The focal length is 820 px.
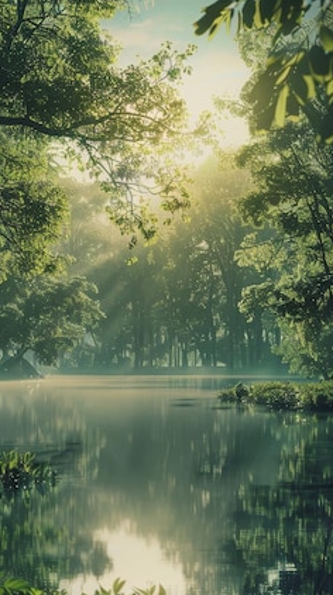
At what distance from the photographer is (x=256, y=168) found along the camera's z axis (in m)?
36.8

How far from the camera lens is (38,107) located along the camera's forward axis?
732 inches

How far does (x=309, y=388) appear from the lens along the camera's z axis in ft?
136

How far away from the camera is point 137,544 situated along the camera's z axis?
37.9 ft

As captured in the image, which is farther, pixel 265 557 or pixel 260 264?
pixel 260 264

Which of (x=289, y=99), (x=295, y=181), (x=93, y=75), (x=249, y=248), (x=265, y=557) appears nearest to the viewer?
(x=289, y=99)

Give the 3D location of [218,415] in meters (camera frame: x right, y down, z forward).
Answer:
(2.21, 5.06, 35.24)

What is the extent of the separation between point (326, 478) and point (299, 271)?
33.4m

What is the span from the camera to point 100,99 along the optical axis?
63.3 feet

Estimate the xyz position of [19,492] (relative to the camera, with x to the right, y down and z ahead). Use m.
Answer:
(-3.00, 3.98, 16.53)

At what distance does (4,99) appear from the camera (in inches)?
756

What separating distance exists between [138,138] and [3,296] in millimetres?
53280

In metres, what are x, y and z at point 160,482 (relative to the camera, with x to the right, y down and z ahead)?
(-0.13, 3.96, 17.43)

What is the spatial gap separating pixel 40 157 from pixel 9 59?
6157 mm

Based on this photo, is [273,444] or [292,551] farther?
[273,444]

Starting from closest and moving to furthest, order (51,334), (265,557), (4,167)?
(265,557), (4,167), (51,334)

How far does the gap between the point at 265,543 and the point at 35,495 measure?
5904mm

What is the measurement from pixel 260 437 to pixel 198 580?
17.1 m

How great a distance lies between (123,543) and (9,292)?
61.5 metres

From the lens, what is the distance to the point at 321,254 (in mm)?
42667

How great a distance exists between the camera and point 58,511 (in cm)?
1427

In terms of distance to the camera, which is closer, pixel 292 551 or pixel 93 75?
pixel 292 551

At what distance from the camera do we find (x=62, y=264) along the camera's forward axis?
23060 mm
